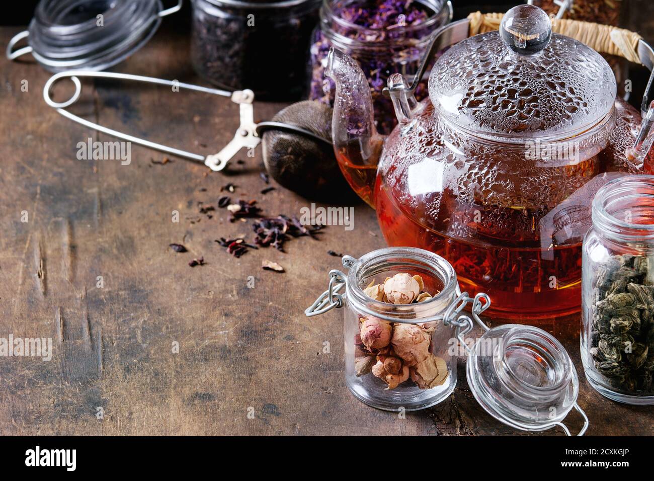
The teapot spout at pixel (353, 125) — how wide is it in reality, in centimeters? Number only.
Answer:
2.1
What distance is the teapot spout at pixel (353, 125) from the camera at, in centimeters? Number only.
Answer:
61.4
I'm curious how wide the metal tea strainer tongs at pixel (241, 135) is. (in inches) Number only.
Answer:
1.7
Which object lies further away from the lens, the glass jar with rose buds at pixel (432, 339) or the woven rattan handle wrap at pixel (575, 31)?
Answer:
woven rattan handle wrap
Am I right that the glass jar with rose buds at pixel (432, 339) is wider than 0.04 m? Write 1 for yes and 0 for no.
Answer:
1
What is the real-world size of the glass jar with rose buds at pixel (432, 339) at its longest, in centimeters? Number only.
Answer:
13.0
